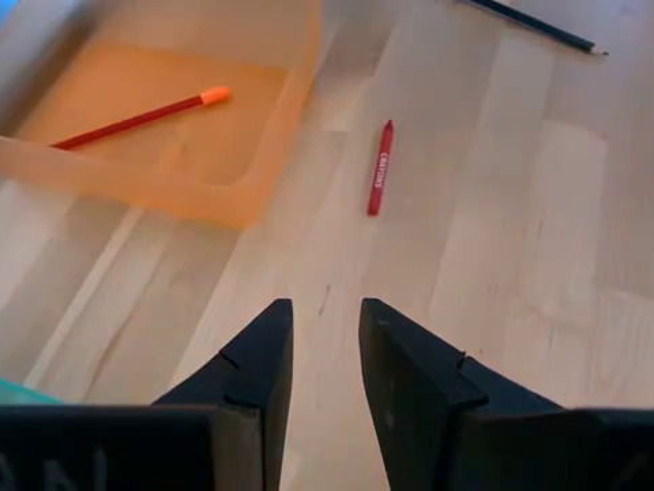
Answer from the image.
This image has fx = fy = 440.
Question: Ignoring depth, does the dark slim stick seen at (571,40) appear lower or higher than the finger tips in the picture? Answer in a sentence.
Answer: In the picture, the dark slim stick seen at (571,40) appears higher than the finger tips.

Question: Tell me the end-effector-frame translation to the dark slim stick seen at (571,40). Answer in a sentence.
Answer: Move the gripper 237 mm right, 98 mm up and 323 mm forward.

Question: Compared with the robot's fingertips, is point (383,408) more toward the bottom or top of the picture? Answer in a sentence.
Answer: Point (383,408) is closer to the bottom edge than the robot's fingertips.

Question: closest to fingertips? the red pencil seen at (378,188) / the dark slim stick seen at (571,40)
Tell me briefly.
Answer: That would be the red pencil.

